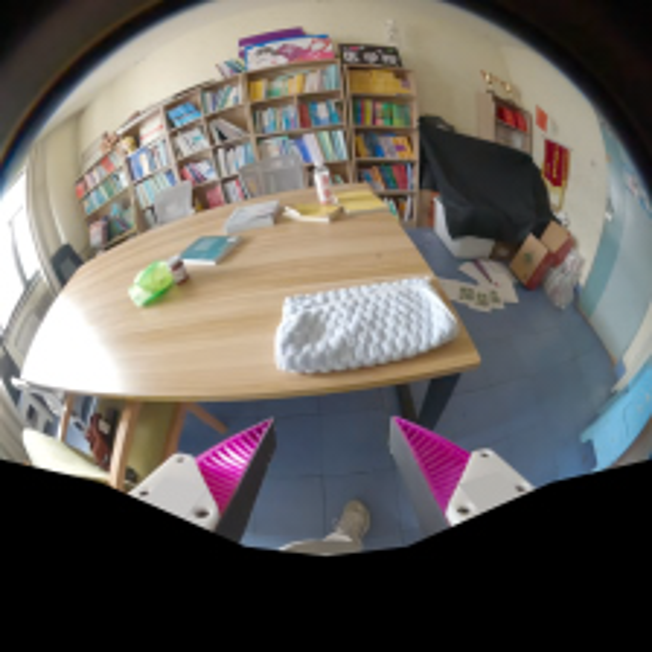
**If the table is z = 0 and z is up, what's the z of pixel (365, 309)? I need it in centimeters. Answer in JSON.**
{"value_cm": 3.6}

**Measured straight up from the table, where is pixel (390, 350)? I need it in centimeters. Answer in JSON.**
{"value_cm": 2.5}

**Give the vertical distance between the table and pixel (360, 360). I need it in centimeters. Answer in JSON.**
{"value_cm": 2.0}

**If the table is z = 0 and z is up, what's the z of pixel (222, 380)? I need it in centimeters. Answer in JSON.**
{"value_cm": 0.0}

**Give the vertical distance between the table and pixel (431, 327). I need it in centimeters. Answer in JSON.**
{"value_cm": 3.0}

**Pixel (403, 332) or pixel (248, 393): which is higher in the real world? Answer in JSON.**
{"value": "pixel (403, 332)"}

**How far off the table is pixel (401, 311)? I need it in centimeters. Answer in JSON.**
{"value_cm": 3.5}

